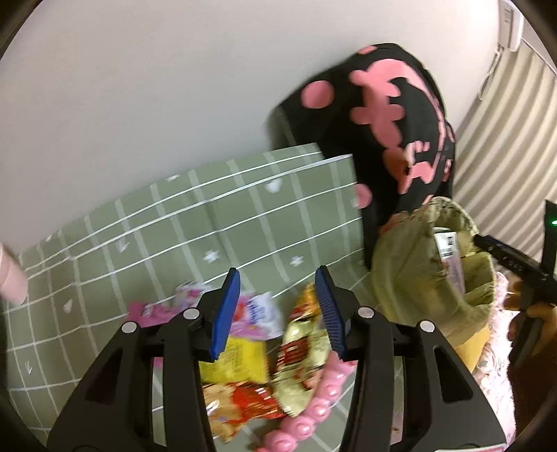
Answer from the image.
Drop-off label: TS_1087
Distance of the yellow-green bag near (x=424, y=282) from camera < 40 centimetres? Return a boolean.
True
How much farther than pixel (x=214, y=345) is the green checked bedspread near (x=173, y=216) from the camera? Roughly is fine. Don't use digits.
Fifteen centimetres.
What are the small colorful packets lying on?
A green checked cloth
How far apart are pixel (x=386, y=71) and the green checked bedspread near (x=173, y=216) in real space, point to point? Roughly is fine. Don't use digits.
Thirty-three centimetres.
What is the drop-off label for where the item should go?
The drop-off label is TS_1087.
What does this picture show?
Black gripper fingers reach over a green checked cloth with several colorful packets and a pink segmented object on it, near an open olive-green bag and a black and pink item.
Estimate the real-world distance between pixel (x=458, y=197) and the yellow-green bag near (x=424, y=282). Roughly is fine. Don't use digits.
Two hundred one centimetres.
